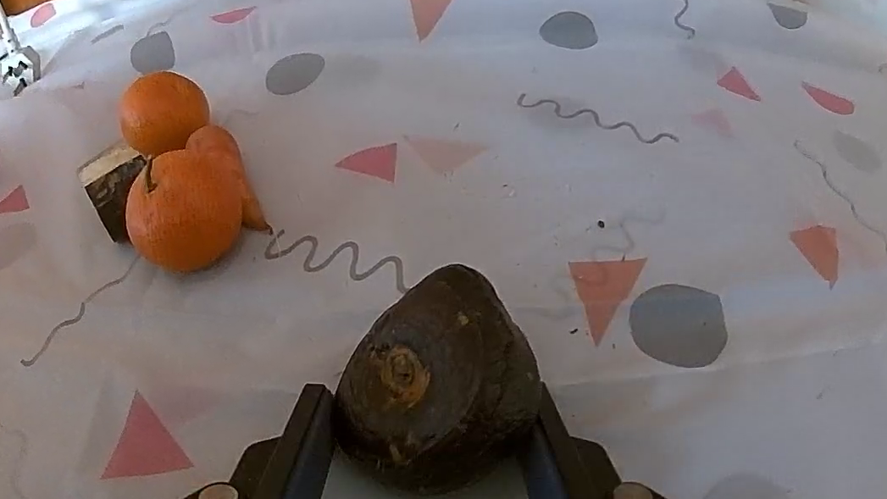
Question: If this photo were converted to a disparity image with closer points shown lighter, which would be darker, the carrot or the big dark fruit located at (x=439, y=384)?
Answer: the carrot

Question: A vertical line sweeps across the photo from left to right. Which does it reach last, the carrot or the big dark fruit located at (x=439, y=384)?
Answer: the big dark fruit

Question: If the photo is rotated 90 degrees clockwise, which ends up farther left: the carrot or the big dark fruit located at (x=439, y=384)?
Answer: the big dark fruit

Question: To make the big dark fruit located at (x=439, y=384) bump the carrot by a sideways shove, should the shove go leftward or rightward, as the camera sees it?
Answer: leftward

